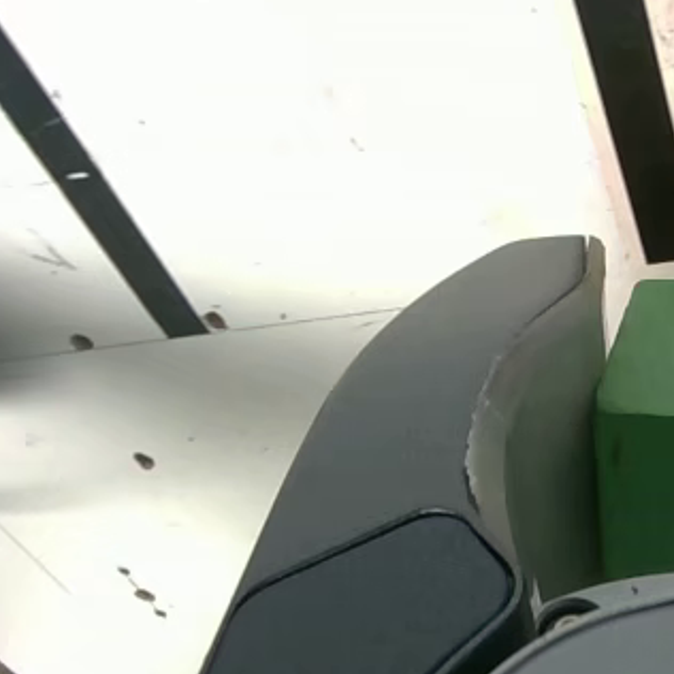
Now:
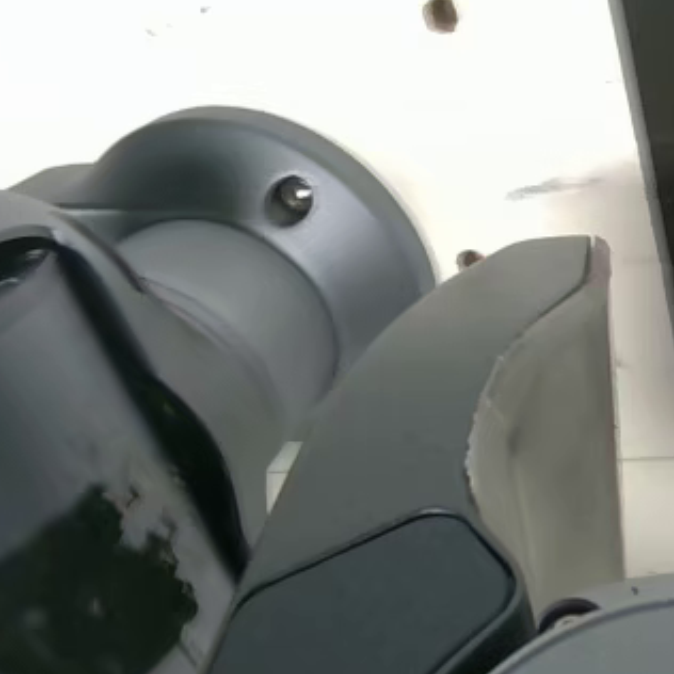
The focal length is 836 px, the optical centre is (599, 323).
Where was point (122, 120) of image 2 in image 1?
out of view
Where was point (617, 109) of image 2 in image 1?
out of view
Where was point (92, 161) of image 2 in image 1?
out of view
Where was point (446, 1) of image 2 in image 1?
out of view
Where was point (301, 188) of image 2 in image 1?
out of view
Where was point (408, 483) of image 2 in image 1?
on the gripper
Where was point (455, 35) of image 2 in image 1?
out of view
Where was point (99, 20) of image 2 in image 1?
out of view
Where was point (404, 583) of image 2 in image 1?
on the gripper
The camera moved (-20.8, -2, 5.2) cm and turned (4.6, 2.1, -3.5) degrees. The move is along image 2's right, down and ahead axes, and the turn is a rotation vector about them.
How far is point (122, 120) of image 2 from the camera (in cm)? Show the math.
Same point in image 1: out of view, so can't triangulate
Depth ≈ 22.6 cm
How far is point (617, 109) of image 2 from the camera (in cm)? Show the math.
Same point in image 1: out of view, so can't triangulate
Depth ≈ 20.3 cm
